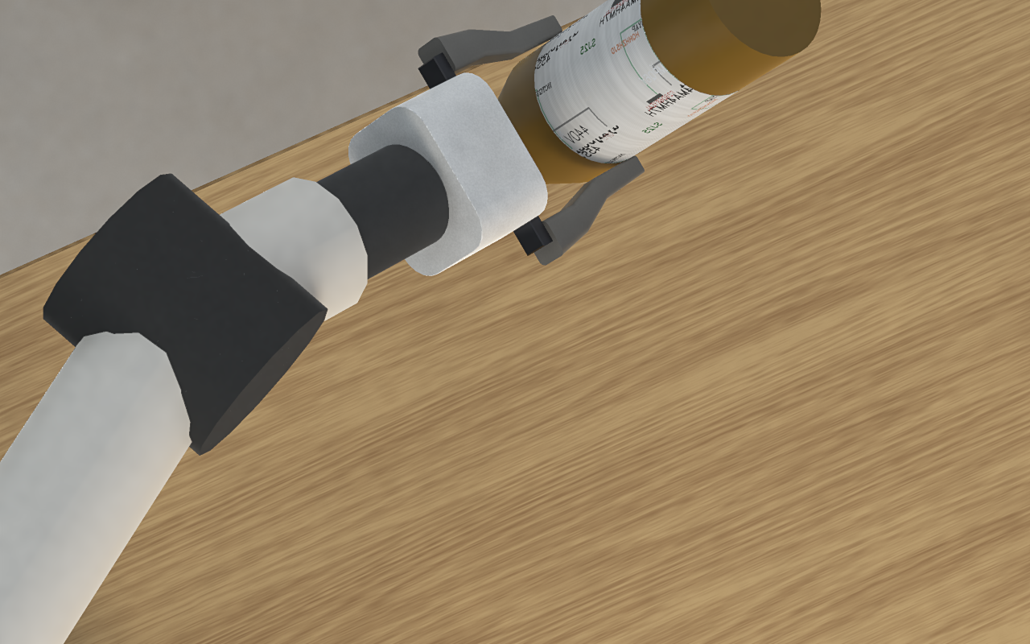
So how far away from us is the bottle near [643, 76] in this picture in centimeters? Close to 128 centimetres.
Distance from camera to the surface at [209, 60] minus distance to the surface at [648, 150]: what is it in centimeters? by 65 centimetres
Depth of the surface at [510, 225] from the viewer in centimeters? The surface at [510, 225] sits about 128 centimetres away.
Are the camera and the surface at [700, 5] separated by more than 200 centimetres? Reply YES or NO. NO.
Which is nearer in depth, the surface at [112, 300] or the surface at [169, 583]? the surface at [112, 300]
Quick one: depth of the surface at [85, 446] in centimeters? It's roughly 115 centimetres from the lens.
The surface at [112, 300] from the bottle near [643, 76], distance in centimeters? approx 25 centimetres
